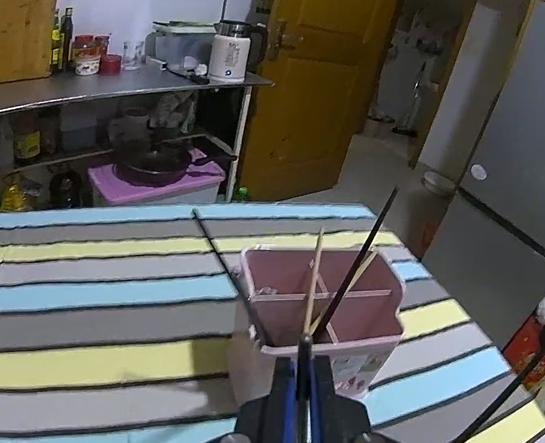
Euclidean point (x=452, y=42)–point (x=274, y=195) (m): 2.88
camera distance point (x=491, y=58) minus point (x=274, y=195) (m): 0.32
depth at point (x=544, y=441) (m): 0.34
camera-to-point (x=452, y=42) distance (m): 3.40
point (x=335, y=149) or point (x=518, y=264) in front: point (x=518, y=264)
